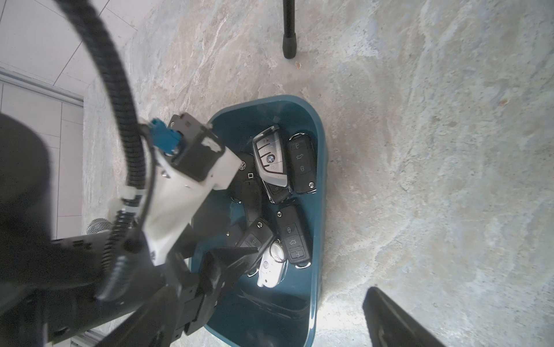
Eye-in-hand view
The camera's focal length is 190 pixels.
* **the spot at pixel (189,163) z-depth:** 5 in
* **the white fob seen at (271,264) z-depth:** 10 in
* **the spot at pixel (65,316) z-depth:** 4 in
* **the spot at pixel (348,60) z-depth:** 9 in
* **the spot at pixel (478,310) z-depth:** 6 in
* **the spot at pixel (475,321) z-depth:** 6 in
